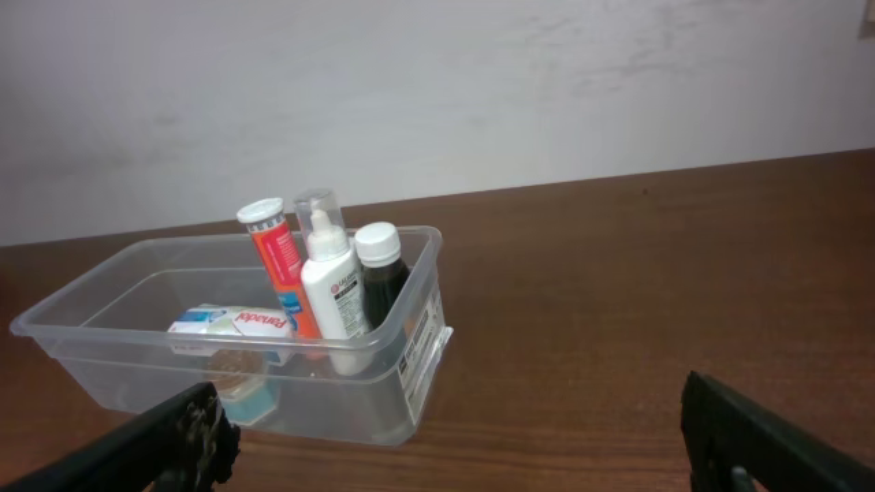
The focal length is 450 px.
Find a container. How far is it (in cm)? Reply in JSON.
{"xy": [144, 294], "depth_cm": 42.4}
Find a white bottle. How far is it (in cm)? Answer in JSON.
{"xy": [332, 271], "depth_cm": 31.1}
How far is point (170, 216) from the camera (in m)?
0.754
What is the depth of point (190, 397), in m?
0.083
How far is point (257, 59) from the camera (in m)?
0.599
